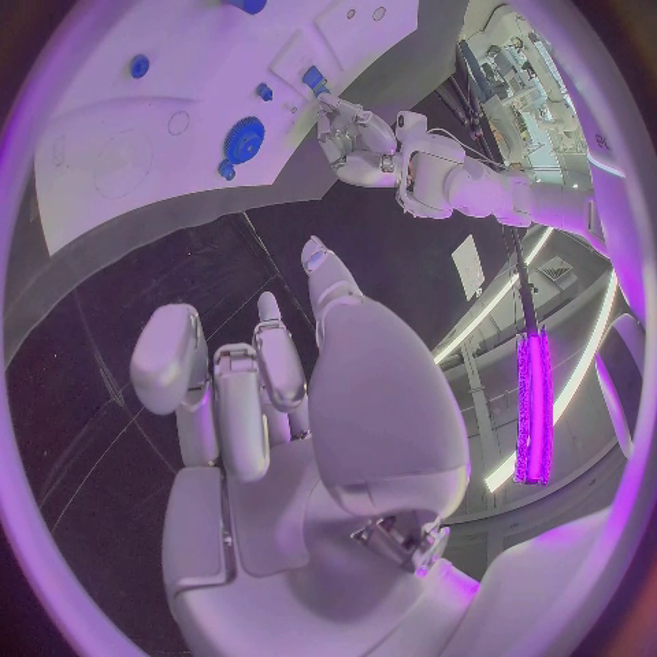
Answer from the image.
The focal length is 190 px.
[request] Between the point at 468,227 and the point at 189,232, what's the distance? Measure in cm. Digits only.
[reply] 147.4
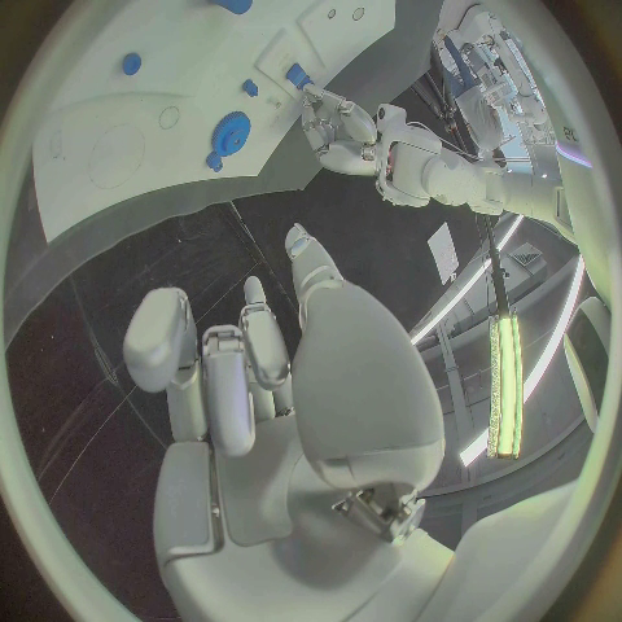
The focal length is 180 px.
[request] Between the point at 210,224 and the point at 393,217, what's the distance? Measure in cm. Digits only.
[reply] 97.5
